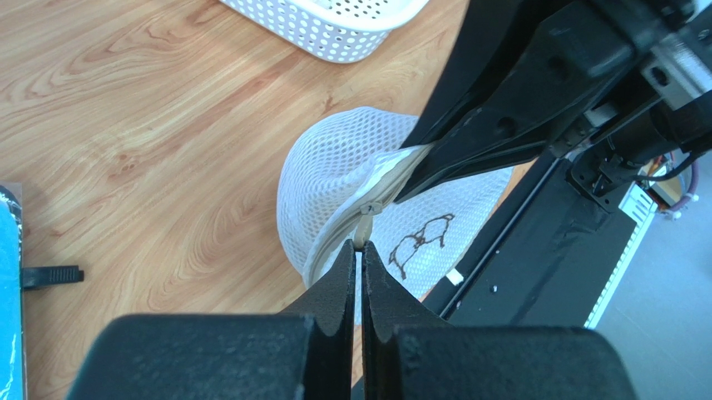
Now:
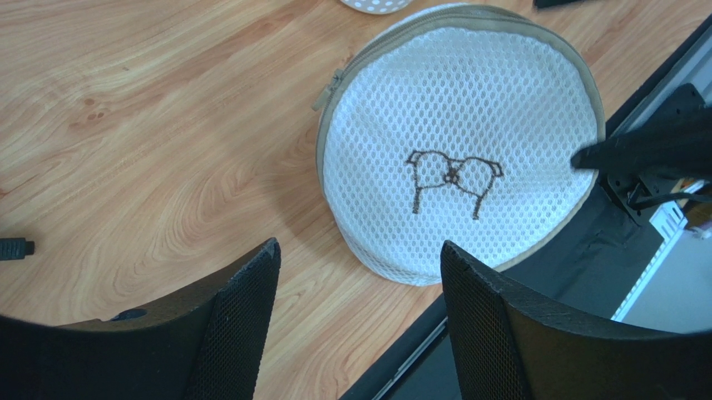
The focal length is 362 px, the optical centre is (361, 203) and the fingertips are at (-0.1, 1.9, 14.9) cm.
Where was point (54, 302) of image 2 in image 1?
[100, 320]
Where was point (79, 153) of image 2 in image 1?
[116, 197]
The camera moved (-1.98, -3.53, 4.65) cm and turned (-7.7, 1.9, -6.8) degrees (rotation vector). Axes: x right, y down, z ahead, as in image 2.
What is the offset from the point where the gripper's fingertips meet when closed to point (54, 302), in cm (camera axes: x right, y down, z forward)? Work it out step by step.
Match in image 1: (100, 320)
Lens distortion: small
Without the rotation = (100, 320) rotated by (7.7, -1.9, 6.8) degrees = (80, 239)
Parallax in y = 239 - 302 = -63 px
Pixels from centre = 239 - 203 = 36 px
Depth = (focal length * move down - pixels from centre * move ahead) / parallax = (362 * (-3.53) - 36 * 4.65) / (-63) = (-1277.86 - 167.4) / (-63) = -1445.26 / (-63) = 22.9 cm
Right of the camera ~ -19.7 cm
Down from the camera ~ 6.4 cm
Offset = (right, down, depth) - fingertips = (-19.7, 6.4, 22.9) - (-0.1, 1.9, 14.9) = (-19.6, 4.5, 8.0) cm
Would closing now pinch that exact spot? no
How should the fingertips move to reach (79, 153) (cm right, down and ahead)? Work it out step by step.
Match in image 1: (116, 197)
Lens distortion: small
Without the rotation = (116, 197) rotated by (7.7, -1.9, 6.8) degrees = (99, 116)
Parallax in y = 116 - 153 = -37 px
Pixels from centre = 116 - 203 = -87 px
Depth = (focal length * move down - pixels from centre * move ahead) / parallax = (362 * (-3.53) - (-87) * 4.65) / (-37) = (-1277.86 - (-404.55)) / (-37) = -873.31 / (-37) = 23.6 cm
Right of the camera ~ -18.6 cm
Down from the camera ~ -3.3 cm
Offset = (right, down, depth) - fingertips = (-18.6, -3.3, 23.6) - (-0.1, 1.9, 14.9) = (-18.5, -5.2, 8.7) cm
Would closing now pinch that exact spot? no
